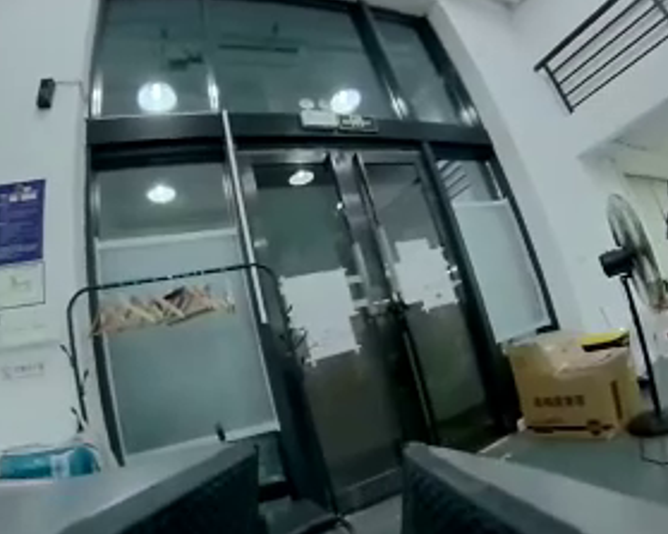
**Depth reading at the point at (298,468) in feet?**
6.1 ft

**Find out if the point at (283,314) is farther than 3 ft from the camera**
yes

**Straight-line distance, the point at (1,310) to the point at (283,314) in feet?**
4.9 ft

**How far is the point at (128,214) located from the point at (551,451) in feet?**
9.9 ft

**does the point at (640,434) exceed 10 ft in distance from the camera**
no

**More than 20 ft between the camera and the point at (128,214)?**
no

**What's nearer the camera in this picture, the point at (551,451) or the point at (1,310)?**
the point at (1,310)

**How far does the camera sit from the point at (245,324) in feet?**
6.9 ft

